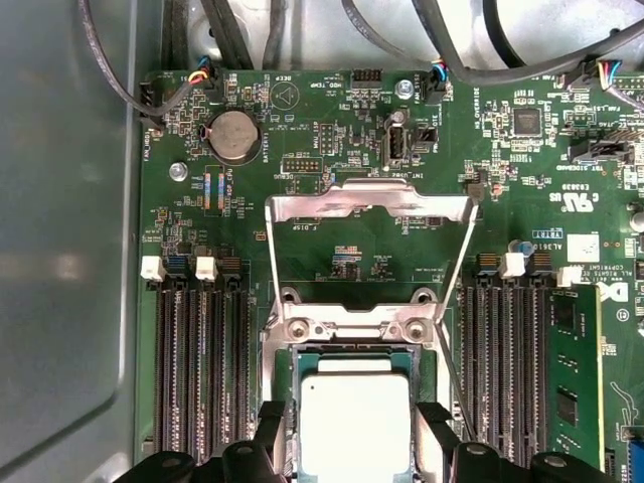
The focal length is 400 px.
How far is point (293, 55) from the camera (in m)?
0.185
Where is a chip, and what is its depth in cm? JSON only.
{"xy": [526, 116], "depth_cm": 16.6}
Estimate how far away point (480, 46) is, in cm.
18.0
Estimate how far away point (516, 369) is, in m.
0.158
